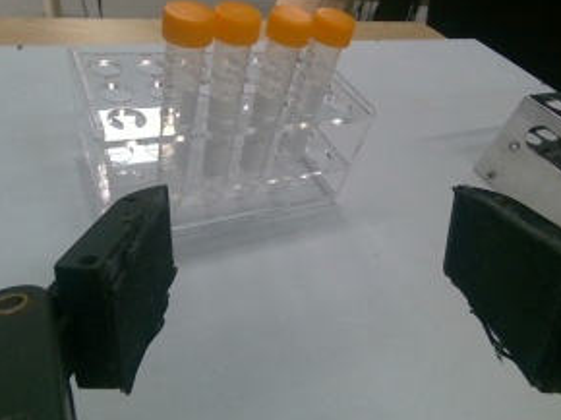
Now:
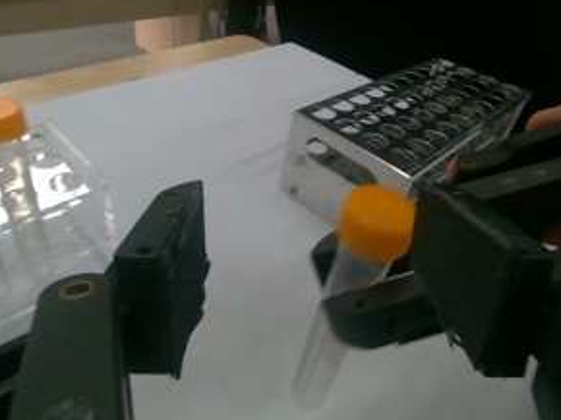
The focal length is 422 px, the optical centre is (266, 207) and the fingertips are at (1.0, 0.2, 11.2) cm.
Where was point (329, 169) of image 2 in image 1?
[547, 160]
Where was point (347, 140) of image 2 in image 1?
out of view
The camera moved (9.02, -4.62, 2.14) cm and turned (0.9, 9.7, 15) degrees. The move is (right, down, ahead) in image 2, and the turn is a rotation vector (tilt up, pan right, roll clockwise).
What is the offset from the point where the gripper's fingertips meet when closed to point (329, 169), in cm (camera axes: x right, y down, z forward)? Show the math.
Match in image 1: (547, 160)
Lens distortion: small
Without the rotation = (547, 160) rotated by (-0.9, -9.7, -15) degrees = (435, 114)
Shift in x = 435 - 329 = 106 px
Pixels from centre = 435 - 266 = 169 px
Depth = (focal length * move right - pixels from centre * move ahead) / shift = (422 * 9.02 - 169 * 2.14) / 106 = (3806.44 - 361.66) / 106 = 3444.78 / 106 = 32.5 cm
Right of the camera = (x - centre x) * depth / focal length = (329 - 266) * 32.5 / 422 = 4.9 cm
Down from the camera = (y - centre y) * depth / focal length = (169 - 207) * 32.5 / 422 = -2.9 cm
From the fingertips = (right, down, depth) - fingertips = (4.9, -2.9, 32.5) - (1.0, 0.2, 11.2) = (3.9, -3.1, 21.3) cm
Would the fingertips close on that exact spot? no
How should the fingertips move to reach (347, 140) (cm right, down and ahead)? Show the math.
Match in image 1: out of view, so can't triangulate
Depth ~ 29.3 cm
Right of the camera = (x - centre x) * depth / focal length = (347 - 266) * 29.3 / 422 = 5.6 cm
Down from the camera = (y - centre y) * depth / focal length = (140 - 207) * 29.3 / 422 = -4.7 cm
From the fingertips = (right, down, depth) - fingertips = (5.6, -4.7, 29.3) - (1.0, 0.2, 11.2) = (4.6, -4.9, 18.1) cm
Would the fingertips close on that exact spot? no
